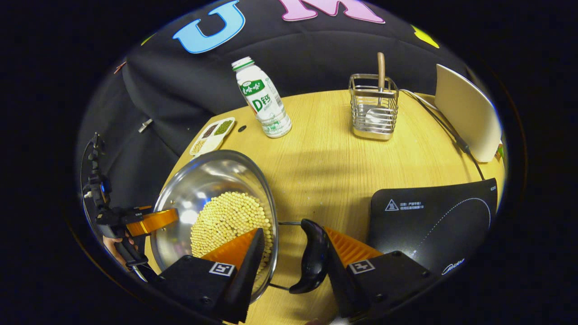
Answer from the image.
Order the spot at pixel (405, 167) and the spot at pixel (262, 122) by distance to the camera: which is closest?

spot at pixel (405, 167)

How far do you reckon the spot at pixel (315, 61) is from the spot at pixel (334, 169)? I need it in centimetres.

47.4

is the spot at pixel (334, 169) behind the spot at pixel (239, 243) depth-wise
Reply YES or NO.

YES.

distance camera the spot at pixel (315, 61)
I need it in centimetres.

39.4

